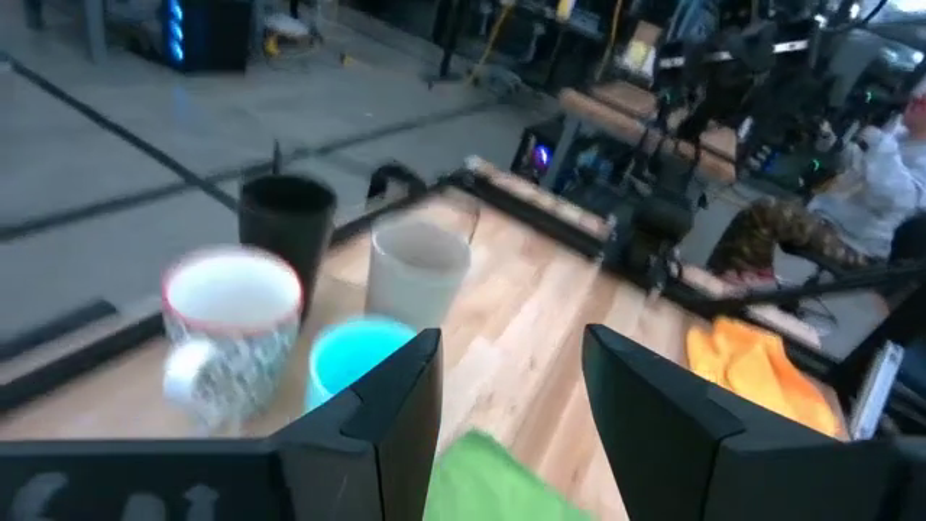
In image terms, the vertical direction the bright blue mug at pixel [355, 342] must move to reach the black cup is up.
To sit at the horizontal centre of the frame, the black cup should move right.
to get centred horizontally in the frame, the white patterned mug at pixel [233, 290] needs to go right.
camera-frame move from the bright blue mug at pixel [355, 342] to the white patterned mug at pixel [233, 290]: 8 cm left, 4 cm up and 2 cm back
